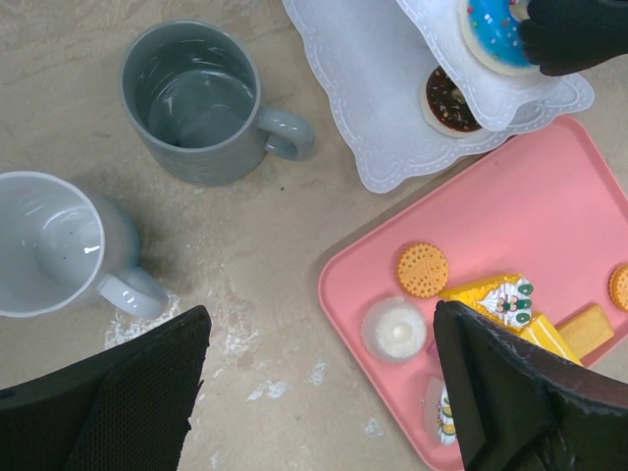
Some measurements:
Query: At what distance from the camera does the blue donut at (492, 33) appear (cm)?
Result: 23.2 centimetres
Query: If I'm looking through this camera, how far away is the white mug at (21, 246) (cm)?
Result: 31.8 centimetres
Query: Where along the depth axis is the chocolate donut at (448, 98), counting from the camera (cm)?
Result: 35.4 centimetres
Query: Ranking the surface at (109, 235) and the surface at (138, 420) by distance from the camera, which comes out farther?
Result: The surface at (109, 235)
